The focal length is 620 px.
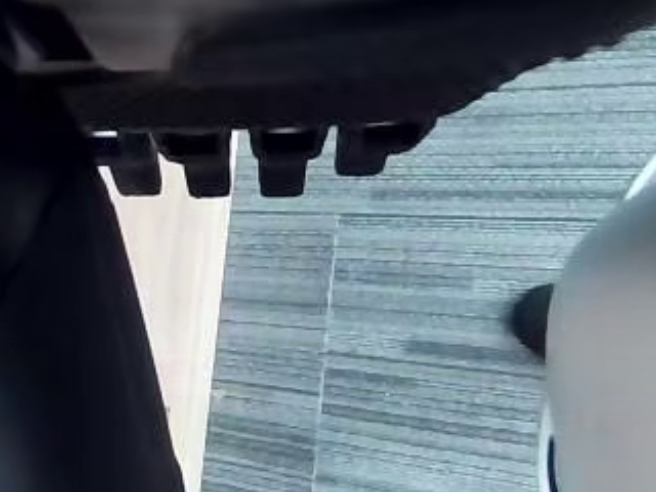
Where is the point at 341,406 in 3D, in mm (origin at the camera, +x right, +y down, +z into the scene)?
(12, 155, 599)

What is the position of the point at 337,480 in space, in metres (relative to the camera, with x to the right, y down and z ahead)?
(0.009, 0.224, 0.592)

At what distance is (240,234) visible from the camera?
63.7cm

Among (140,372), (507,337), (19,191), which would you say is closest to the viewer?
(19,191)

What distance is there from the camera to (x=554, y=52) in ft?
0.220

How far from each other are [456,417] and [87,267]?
22.16 inches

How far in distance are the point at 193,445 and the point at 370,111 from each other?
22.95 inches

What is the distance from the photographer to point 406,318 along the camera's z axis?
59.7 cm

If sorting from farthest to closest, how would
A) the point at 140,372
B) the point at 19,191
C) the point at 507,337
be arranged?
the point at 507,337
the point at 140,372
the point at 19,191

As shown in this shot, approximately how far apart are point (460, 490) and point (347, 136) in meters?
0.542

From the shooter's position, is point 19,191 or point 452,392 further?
point 452,392

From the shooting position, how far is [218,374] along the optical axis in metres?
0.625

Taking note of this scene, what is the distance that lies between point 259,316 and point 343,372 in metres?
0.100

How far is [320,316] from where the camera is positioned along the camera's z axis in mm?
612

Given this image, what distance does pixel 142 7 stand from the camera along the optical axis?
5.1 centimetres

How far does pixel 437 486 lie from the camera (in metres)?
0.577

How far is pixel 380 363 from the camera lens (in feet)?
1.959

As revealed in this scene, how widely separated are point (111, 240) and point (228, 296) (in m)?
0.576

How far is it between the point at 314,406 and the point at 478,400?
5.83 inches

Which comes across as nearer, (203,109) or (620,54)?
(203,109)

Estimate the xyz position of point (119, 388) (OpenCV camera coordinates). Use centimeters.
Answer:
(-2.1, 1.5, 6.1)

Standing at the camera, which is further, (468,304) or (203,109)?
(468,304)

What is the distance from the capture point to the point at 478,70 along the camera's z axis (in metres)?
0.068
